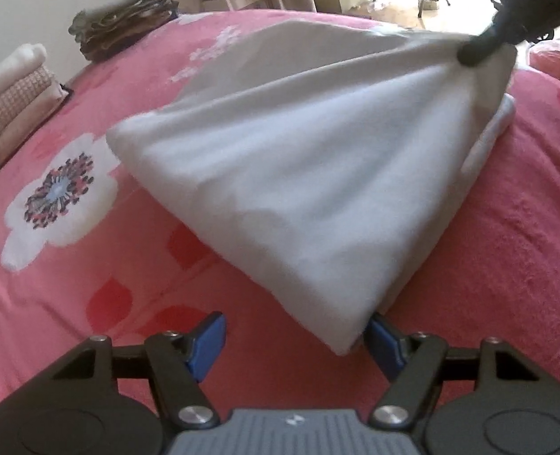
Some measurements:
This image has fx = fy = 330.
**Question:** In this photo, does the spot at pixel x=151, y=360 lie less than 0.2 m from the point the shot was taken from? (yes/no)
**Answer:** Yes

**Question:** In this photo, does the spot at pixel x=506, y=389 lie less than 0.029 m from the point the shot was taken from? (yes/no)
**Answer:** No

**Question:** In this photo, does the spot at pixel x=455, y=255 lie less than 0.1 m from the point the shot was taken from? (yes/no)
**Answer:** No

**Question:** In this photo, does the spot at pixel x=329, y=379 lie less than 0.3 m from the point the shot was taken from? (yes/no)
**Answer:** Yes

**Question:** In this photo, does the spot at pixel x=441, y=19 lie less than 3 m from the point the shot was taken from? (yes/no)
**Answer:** Yes

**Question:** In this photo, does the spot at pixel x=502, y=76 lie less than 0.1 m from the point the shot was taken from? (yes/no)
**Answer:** No

